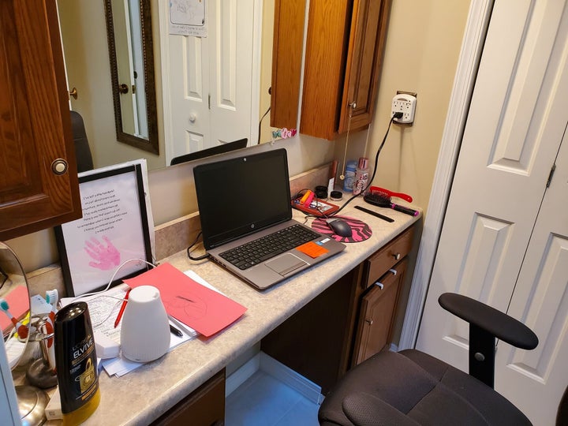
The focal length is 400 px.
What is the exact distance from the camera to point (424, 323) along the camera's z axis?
191 centimetres

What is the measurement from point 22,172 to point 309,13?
123 cm

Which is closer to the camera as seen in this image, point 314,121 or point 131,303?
point 131,303

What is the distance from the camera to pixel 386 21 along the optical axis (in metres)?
1.64

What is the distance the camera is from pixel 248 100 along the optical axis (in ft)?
4.77

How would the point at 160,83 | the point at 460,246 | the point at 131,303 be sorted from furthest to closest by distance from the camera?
1. the point at 460,246
2. the point at 160,83
3. the point at 131,303

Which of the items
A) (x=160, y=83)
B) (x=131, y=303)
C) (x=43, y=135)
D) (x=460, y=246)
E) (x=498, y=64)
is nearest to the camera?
(x=43, y=135)

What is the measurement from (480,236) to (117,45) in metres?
1.48

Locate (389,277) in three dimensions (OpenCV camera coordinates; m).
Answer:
(0.44, 0.27, 1.69)

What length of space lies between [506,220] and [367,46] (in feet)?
2.84

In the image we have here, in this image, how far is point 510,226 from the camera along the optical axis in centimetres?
159

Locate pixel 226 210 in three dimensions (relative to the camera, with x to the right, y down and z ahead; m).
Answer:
(-0.19, -0.01, 1.32)

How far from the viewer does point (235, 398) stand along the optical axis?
183 cm

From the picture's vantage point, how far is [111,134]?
3.44 ft

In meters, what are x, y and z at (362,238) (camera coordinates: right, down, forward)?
(0.29, 0.09, 1.47)

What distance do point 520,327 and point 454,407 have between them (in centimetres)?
29

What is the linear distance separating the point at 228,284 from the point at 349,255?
1.43ft

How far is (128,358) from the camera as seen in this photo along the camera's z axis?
0.86m

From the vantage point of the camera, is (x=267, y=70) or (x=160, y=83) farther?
(x=267, y=70)

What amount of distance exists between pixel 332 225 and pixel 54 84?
1.05 m

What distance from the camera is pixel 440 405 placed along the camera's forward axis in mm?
1131

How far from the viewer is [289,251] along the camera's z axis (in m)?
1.33
